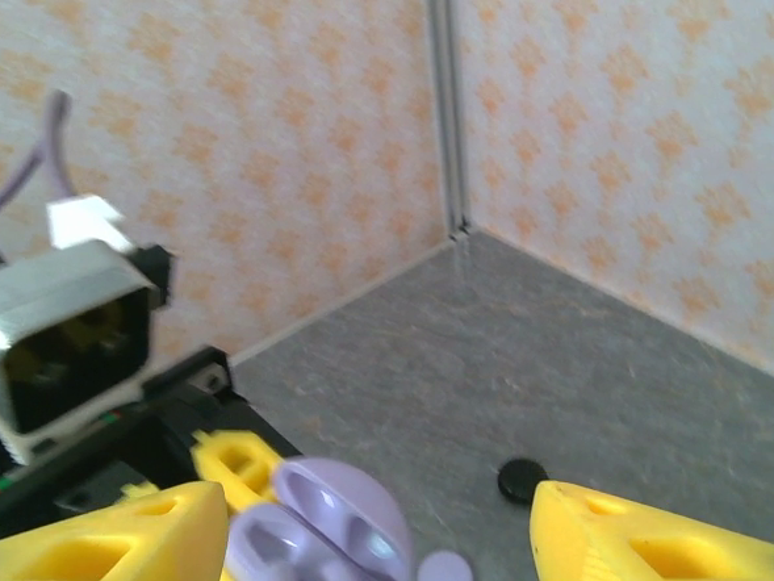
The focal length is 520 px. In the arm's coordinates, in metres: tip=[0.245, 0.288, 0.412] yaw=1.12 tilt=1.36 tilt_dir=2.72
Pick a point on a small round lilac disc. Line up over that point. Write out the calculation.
Small round lilac disc: at (444, 580)
Spot straight below the gripper: below the image
Error right in the image ≈ -0.005 m
Error up in the image ≈ 0.153 m
Image right, in the arm's axes = (cos(yaw), sin(yaw)) = (cos(1.12), sin(1.12)) = (0.436, 0.900)
Image up, in the arm's axes = (-sin(yaw), cos(yaw)) = (-0.900, 0.436)
Move = error right × image right + error up × image up = -0.005 × (0.436, 0.900) + 0.153 × (-0.900, 0.436) = (-0.140, 0.062) m
Target = tip + move = (0.245, 0.288) + (-0.140, 0.062) = (0.105, 0.350) m
Length of the move = √((-0.140)² + 0.062²) = 0.153 m
Lined up already (within 0.02 m)? 0.153 ≥ 0.02, so no
